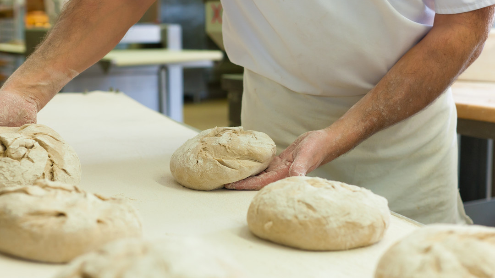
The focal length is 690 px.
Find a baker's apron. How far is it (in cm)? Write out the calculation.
Pixel: (376, 159)
Edges: (244, 94), (455, 183)
Size in pixels = √((455 - 244)² + (183 - 94)²) = 229 px
Physical size ≈ 50.0 cm
Distance from the camera = focal length × physical size / size in pixels = 690 × 50.0 / 229 = 150.7 cm
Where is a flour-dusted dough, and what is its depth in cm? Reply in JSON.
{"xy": [55, 221], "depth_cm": 93.4}
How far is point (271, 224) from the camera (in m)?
0.981
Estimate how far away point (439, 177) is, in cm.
152.2
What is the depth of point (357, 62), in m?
1.435
